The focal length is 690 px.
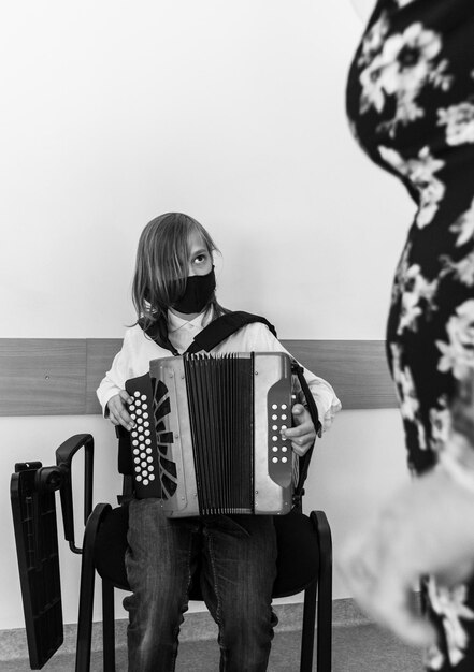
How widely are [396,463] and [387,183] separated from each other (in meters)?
0.95

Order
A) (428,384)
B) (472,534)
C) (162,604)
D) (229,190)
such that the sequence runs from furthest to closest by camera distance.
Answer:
(229,190) → (162,604) → (428,384) → (472,534)

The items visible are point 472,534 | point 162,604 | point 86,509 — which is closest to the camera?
point 472,534

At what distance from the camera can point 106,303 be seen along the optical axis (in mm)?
2062

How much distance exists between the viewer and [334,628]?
7.40 ft

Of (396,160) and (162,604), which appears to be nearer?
(396,160)

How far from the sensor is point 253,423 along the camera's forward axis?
1528 mm

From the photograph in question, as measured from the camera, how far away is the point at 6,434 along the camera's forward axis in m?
1.99

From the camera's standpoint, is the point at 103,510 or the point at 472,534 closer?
the point at 472,534

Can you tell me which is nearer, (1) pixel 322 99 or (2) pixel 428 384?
(2) pixel 428 384

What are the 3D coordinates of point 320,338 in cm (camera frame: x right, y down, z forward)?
(27, 1, 226)

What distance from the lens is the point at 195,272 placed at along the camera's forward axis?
71.0 inches

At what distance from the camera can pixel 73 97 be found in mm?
2018

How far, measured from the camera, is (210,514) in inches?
60.4

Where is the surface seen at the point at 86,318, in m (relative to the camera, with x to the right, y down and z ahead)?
(-0.44, -0.05, 2.05)

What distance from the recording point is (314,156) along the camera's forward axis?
224cm

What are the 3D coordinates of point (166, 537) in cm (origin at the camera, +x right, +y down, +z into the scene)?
(-16, 44, 153)

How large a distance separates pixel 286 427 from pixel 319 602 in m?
0.40

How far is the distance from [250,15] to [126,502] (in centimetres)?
151

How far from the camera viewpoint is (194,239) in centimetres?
181

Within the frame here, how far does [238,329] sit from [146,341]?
0.27 m

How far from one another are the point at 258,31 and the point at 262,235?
2.07 feet

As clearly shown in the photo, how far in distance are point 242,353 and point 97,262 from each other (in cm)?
71
